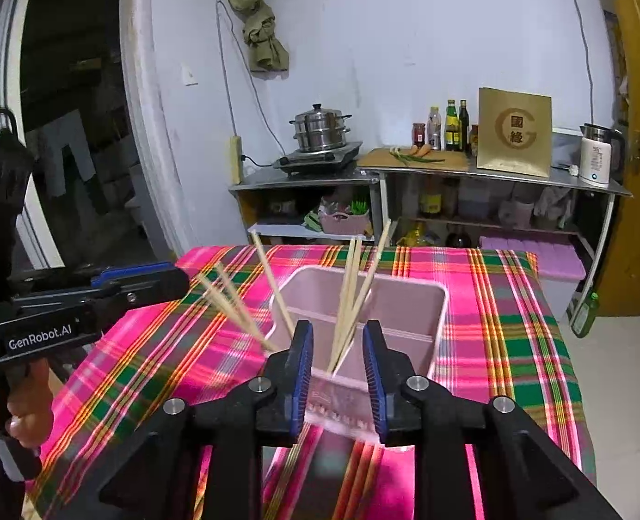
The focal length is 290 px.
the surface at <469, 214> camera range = 49.9 inches
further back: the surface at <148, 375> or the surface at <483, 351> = the surface at <148, 375>
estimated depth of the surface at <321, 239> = 61.6 inches
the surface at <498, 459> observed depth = 1.9 inches
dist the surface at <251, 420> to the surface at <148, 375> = 15.8 inches
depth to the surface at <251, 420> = 2.6 inches
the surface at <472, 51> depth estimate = 37.0 inches
